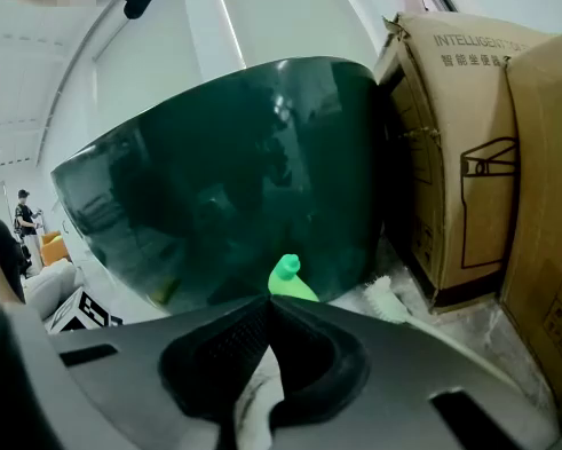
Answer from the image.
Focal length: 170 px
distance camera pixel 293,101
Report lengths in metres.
Estimated at 0.217 m.
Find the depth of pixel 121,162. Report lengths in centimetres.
Pixel 121,162 sits about 21.1 cm away.
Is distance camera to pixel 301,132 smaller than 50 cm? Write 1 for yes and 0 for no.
1
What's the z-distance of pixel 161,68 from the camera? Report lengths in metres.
It's about 0.826 m away.
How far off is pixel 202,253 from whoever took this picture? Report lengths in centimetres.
I'd estimate 31.1 cm.
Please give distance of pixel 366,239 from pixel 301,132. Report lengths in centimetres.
Best guess: 26.1 cm.
